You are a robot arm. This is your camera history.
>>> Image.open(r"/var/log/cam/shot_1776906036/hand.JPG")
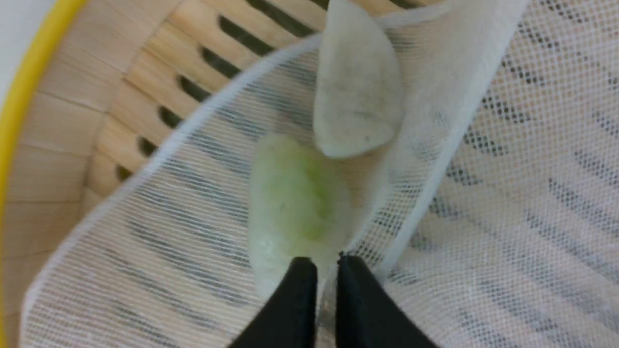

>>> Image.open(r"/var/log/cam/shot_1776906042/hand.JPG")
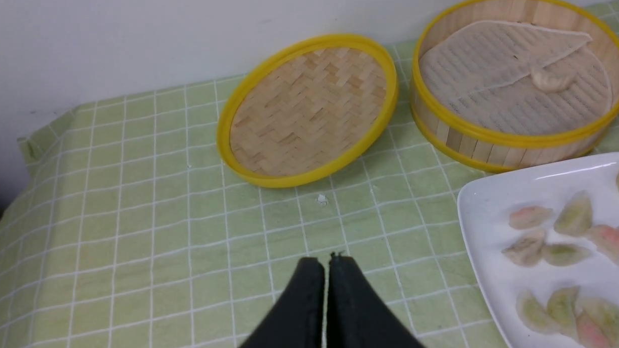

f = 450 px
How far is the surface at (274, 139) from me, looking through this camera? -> The surface at (274, 139) sits about 62.8 centimetres away.
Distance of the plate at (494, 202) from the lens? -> It's roughly 53.7 centimetres from the lens.
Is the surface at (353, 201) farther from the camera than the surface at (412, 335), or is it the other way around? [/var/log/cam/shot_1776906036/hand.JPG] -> It would be the surface at (353, 201).
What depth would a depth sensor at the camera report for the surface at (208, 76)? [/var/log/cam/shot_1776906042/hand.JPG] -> 72.7 centimetres.
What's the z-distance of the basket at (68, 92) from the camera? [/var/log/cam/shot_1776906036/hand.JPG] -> Roughly 14.6 centimetres.
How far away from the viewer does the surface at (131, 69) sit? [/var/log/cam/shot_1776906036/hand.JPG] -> Its depth is about 16.1 centimetres.
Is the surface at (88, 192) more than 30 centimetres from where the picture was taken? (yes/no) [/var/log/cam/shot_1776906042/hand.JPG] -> yes
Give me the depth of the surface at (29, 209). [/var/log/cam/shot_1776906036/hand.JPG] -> About 14.5 centimetres.
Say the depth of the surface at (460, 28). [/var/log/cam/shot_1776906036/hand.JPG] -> 16.2 centimetres from the camera.
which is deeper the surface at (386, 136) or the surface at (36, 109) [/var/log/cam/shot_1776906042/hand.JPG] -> I'd go with the surface at (36, 109).
